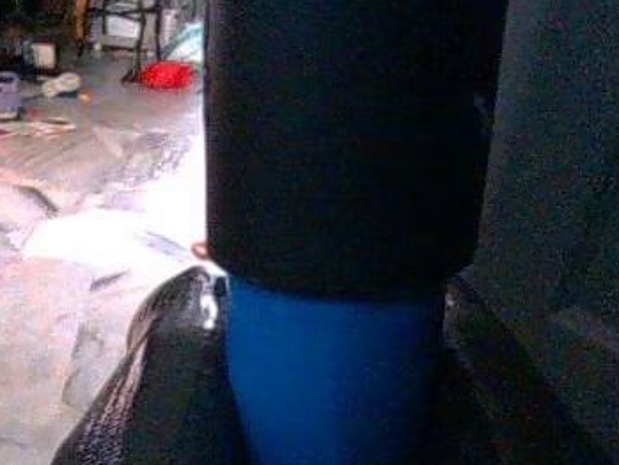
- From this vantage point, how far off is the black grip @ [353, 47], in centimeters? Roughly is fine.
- Roughly 6 centimeters.
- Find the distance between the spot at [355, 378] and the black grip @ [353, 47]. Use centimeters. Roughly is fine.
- 3 centimeters or so.
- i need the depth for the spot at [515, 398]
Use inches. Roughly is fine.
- That's 3 inches.
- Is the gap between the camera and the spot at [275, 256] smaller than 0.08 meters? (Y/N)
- Y
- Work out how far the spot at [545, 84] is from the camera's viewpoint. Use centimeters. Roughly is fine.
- 52 centimeters, roughly.
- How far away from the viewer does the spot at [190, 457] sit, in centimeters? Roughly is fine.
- 6 centimeters from the camera.
